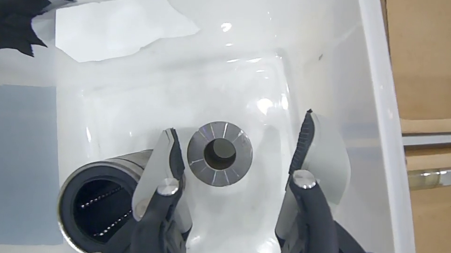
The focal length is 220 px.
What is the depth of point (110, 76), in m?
0.179
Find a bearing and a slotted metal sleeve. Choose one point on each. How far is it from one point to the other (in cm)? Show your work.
Bearing: pixel (92, 206), depth: about 12.6 cm
Slotted metal sleeve: pixel (219, 159), depth: about 13.6 cm
Gap in the image plane: about 7.6 cm
Depth gap = 13.6 - 12.6 = 1.0 cm
Straight-line distance = sqrt(gap in the image plane^2 + depth gap^2) = sqrt(7.6^2 + 1.0^2) = 7.7 cm
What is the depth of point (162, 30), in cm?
17.8
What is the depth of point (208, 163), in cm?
13.1
